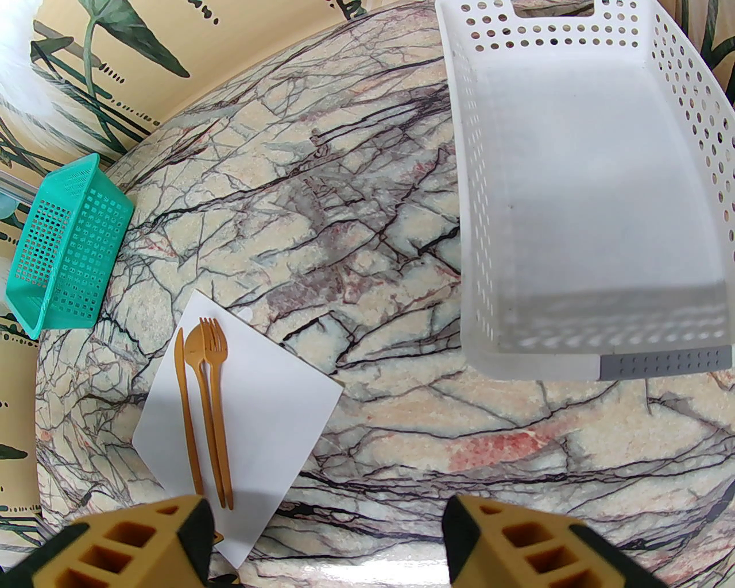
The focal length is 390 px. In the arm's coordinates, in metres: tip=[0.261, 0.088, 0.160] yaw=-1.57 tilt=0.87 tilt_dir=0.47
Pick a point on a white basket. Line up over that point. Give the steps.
White basket: pixel (595, 127)
Spot straight below the gripper: (453, 433)
Gap right in the image ≈ 0.145 m
Gap up in the image ≈ 0.209 m
Image right, in the arm's axes = (cos(yaw), sin(yaw)) = (cos(-1.57), sin(-1.57)) = (0.001, -1.000)
Image up, in the arm's axes = (-sin(yaw), cos(yaw)) = (1.000, 0.001)
Move = gap right × image right + gap up × image up = 0.145 × (0.001, -1.000) + 0.209 × (1.000, 0.001) = (0.209, -0.145) m
Goal = tip + move = (0.261, 0.088) + (0.209, -0.145) = (0.470, -0.057) m
Distance to move = √(0.209² + (-0.145)²) = 0.254 m
Already lined up (within 0.02 m)? 0.254 ≥ 0.02, so no
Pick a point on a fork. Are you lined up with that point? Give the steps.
Fork: pixel (215, 341)
Spot straight below the gripper: (453, 433)
Gap right in the image ≈ -0.203 m
Gap up in the image ≈ 0.075 m
Image right, in the arm's axes = (cos(yaw), sin(yaw)) = (cos(-1.57), sin(-1.57)) = (0.001, -1.000)
Image up, in the arm's axes = (-sin(yaw), cos(yaw)) = (1.000, 0.001)
Move = gap right × image right + gap up × image up = -0.203 × (0.001, -1.000) + 0.075 × (1.000, 0.001) = (0.075, 0.203) m
Goal = tip + move = (0.261, 0.088) + (0.075, 0.203) = (0.336, 0.291) m
Distance to move = √(0.075² + 0.203²) = 0.216 m
Lined up (within 0.02 m)? 0.216 ≥ 0.02, so no
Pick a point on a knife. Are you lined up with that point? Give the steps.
Knife: pixel (180, 335)
Spot straight below the gripper: (453, 433)
Gap right in the image ≈ -0.265 m
Gap up in the image ≈ 0.086 m
Image right, in the arm's axes = (cos(yaw), sin(yaw)) = (cos(-1.57), sin(-1.57)) = (0.001, -1.000)
Image up, in the arm's axes = (-sin(yaw), cos(yaw)) = (1.000, 0.001)
Move = gap right × image right + gap up × image up = -0.265 × (0.001, -1.000) + 0.086 × (1.000, 0.001) = (0.086, 0.265) m
Goal = tip + move = (0.261, 0.088) + (0.086, 0.265) = (0.347, 0.353) m
Distance to move = √(0.086² + 0.265²) = 0.279 m
Lined up (within 0.02 m)? 0.279 ≥ 0.02, so no
